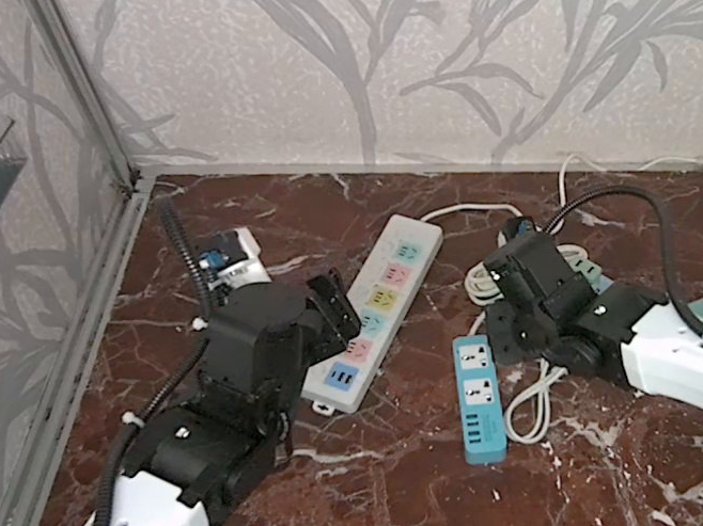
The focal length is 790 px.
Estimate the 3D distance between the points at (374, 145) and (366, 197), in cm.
9.4
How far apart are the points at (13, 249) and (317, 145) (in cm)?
45.6
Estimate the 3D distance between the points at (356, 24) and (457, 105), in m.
0.201
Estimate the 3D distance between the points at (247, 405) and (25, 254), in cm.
62.3
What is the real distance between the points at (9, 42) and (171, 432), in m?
0.689
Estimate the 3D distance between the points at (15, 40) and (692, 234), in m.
0.961
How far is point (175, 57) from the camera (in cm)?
112.3
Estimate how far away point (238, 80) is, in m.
1.161
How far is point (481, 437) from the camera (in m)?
0.927
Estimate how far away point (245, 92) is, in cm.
117.7
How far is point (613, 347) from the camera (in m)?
0.621
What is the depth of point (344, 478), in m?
0.926
